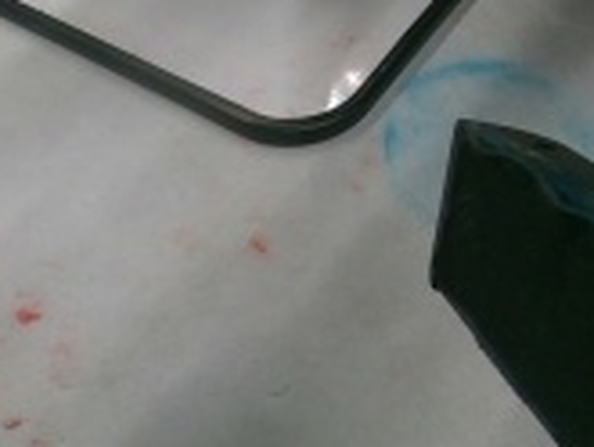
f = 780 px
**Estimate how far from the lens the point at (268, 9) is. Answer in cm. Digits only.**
18.4

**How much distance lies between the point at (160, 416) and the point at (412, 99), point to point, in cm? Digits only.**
8.6

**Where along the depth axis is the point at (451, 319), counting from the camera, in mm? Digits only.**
144

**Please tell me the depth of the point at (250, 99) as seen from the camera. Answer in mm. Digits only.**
168

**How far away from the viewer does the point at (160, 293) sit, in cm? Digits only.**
14.4

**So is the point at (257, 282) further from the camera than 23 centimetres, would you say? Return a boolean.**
False

